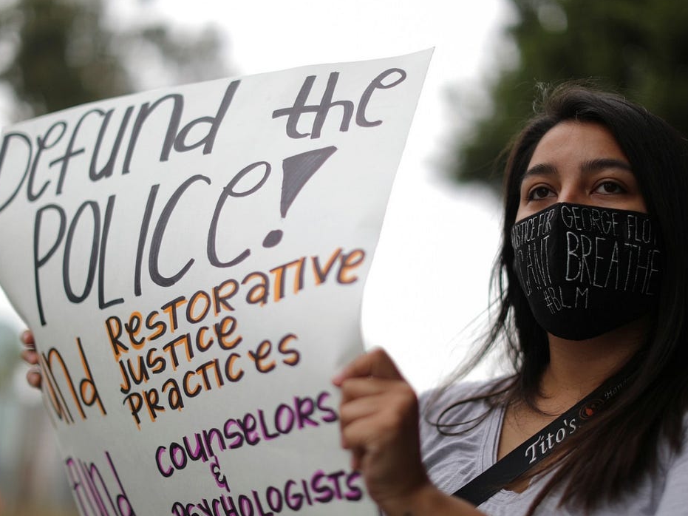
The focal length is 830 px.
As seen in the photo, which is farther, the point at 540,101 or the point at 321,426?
the point at 540,101

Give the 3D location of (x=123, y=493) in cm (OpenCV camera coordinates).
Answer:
(-43, 46, 161)

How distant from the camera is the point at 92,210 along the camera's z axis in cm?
170

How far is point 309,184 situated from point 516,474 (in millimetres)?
651

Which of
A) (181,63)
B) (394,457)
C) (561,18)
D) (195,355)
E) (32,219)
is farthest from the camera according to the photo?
(181,63)

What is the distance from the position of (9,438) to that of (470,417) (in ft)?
88.8

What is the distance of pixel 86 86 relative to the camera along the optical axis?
428 inches

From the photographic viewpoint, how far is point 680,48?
5065mm

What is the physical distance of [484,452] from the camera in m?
1.64

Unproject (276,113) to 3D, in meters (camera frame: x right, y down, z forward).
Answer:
(-0.13, -0.28, 1.63)

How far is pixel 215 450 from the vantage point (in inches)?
56.6

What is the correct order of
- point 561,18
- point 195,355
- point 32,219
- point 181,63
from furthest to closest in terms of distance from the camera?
1. point 181,63
2. point 561,18
3. point 32,219
4. point 195,355

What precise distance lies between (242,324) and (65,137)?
32.0 inches

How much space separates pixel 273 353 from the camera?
4.40 ft

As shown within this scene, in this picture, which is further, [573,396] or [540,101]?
[540,101]

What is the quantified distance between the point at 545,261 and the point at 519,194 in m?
0.33

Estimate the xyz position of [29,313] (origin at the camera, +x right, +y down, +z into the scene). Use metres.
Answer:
(-0.66, 0.12, 1.75)

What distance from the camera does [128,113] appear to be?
184cm

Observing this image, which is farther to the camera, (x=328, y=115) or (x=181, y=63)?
(x=181, y=63)

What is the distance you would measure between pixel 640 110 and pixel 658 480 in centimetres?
81

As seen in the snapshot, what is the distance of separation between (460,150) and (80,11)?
5962 millimetres

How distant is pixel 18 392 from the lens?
21.0 meters

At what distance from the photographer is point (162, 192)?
162 cm
